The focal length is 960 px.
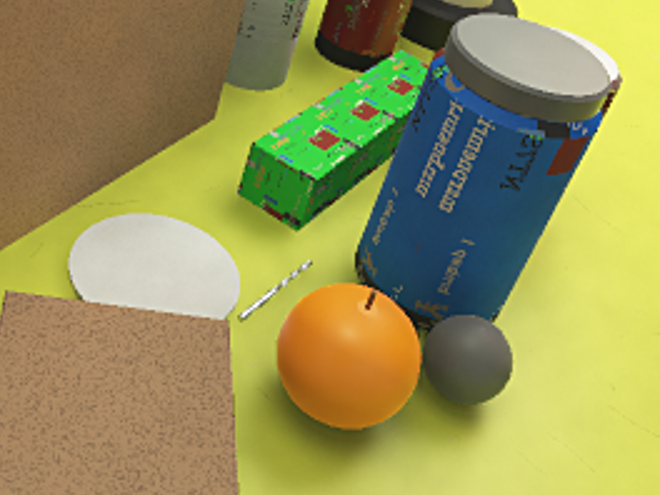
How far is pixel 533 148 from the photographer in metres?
0.448

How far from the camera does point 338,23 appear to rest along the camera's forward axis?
0.711 m

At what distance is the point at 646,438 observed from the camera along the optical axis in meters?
0.517

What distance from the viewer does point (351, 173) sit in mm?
590

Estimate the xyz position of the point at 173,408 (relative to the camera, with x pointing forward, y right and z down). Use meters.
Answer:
(0.411, -0.066, 0.068)

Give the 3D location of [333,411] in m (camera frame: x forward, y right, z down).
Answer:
(0.430, 0.001, 0.070)

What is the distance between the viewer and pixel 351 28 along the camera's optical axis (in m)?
0.708

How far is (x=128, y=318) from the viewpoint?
44.1 cm

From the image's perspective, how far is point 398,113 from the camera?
619 mm

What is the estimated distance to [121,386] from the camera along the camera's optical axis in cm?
41.1

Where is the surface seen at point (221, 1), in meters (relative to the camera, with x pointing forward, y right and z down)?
(0.545, -0.062, -0.142)

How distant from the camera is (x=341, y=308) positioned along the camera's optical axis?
432 millimetres
